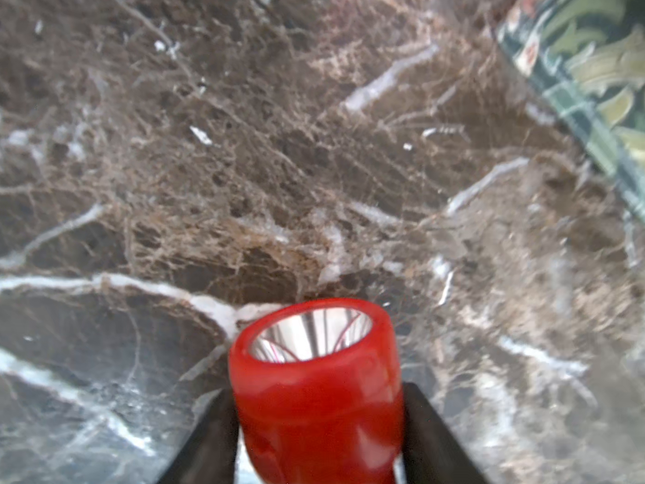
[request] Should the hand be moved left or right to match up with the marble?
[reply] Left
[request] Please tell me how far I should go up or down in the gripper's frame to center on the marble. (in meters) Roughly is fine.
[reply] 0.07 meters up
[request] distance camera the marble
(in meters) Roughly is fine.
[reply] 0.10 meters
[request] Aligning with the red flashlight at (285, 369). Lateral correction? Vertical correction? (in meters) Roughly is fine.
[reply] 0.01 meters to the left / 0.03 meters up
